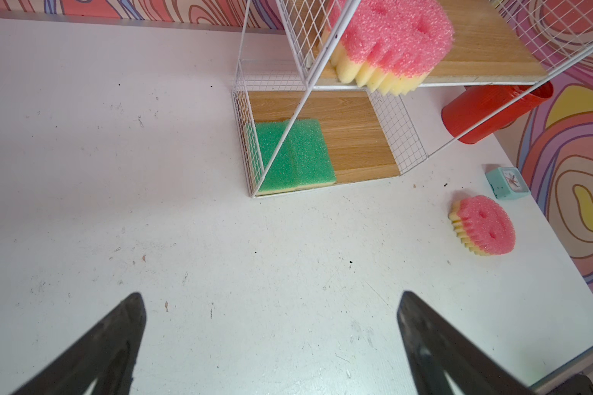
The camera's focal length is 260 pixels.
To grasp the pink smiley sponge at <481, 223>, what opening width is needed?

100 millimetres.

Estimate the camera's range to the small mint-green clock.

532 millimetres.

